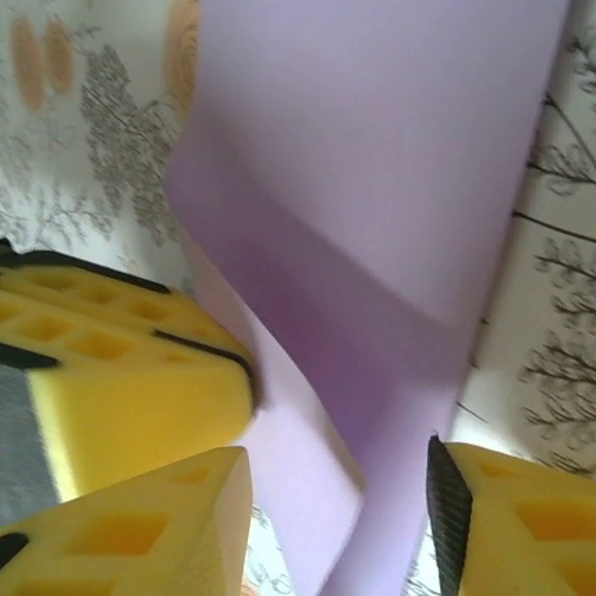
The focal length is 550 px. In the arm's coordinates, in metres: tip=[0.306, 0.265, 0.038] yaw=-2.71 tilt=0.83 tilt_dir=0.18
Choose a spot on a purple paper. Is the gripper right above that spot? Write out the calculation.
Purple paper: at (347, 165)
Where the gripper would land: (434, 413)
Error right in the picture ≈ -0.023 m
Error up in the picture ≈ 0.049 m
Picture right, in the arm's axes = (cos(yaw), sin(yaw)) = (cos(-2.71), sin(-2.71)) = (-0.908, -0.418)
Picture up, in the arm's axes = (-sin(yaw), cos(yaw)) = (0.418, -0.908)
Move = error right · picture right + error up · picture up = -0.023 · (-0.908, -0.418) + 0.049 · (0.418, -0.908) = (0.041, -0.035) m
Target = tip + move = (0.306, 0.265) + (0.041, -0.035) = (0.347, 0.230) m
Length of the move = √(0.041² + (-0.035)²) = 0.054 m
Lined up (within 0.02 m)? 0.054 ≥ 0.02, so no
